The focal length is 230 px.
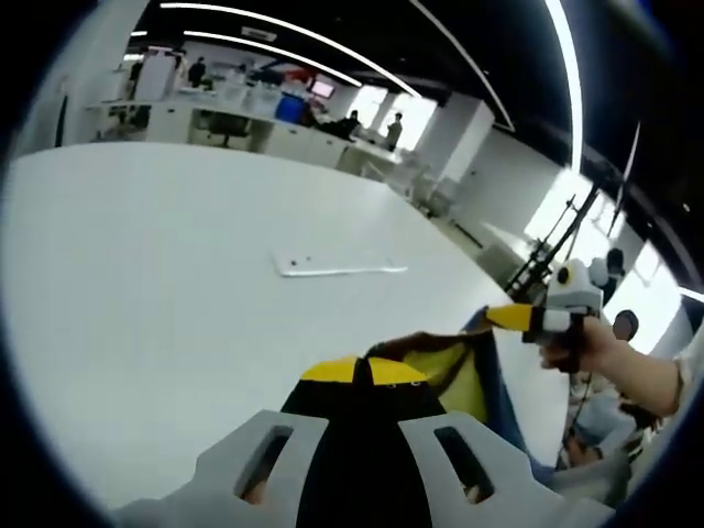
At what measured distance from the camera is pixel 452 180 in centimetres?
349.3

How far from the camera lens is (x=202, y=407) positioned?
0.452ft

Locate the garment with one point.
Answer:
(451, 369)

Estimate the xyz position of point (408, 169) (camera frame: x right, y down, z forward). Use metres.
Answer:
(0.502, -0.948, 2.334)

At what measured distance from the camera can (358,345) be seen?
286 mm

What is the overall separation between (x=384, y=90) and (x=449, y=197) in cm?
476.8

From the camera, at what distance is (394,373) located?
8.6cm

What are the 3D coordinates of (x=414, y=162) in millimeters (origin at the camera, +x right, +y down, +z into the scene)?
(562, -1033, 2309)

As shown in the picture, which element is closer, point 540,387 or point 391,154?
point 540,387

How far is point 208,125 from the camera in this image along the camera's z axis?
2140mm

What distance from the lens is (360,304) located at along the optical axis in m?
0.355

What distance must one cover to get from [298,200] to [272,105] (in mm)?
1832

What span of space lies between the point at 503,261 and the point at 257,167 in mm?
2408

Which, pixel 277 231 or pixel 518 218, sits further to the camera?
pixel 518 218

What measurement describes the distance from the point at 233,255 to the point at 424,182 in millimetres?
3412

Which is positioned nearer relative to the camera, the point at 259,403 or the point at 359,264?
the point at 259,403

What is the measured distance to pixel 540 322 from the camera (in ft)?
0.602

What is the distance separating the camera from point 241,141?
239.0 cm
